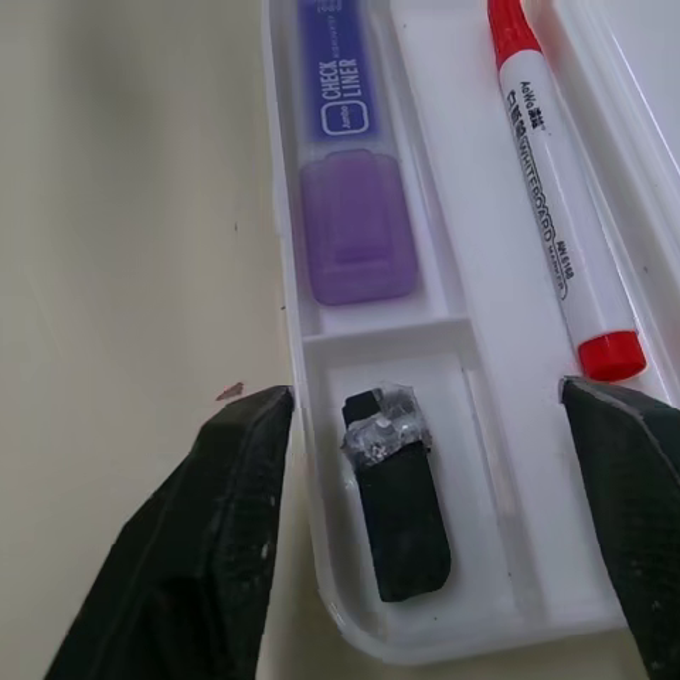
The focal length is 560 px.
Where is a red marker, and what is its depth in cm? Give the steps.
Location: (556, 199)
Edge pixels: (529, 198), (585, 182)
Size in the image = √((585 - 529)² + (198 - 182)²) = 58 px
True size ≈ 1.4 cm
Depth = focal length × true size / size in the image = 560 × 1.4 / 58 = 13.5 cm
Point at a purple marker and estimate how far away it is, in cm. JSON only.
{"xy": [350, 170], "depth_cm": 14.1}
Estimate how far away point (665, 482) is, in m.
0.068
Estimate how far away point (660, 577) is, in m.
0.069
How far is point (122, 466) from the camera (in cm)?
12.5
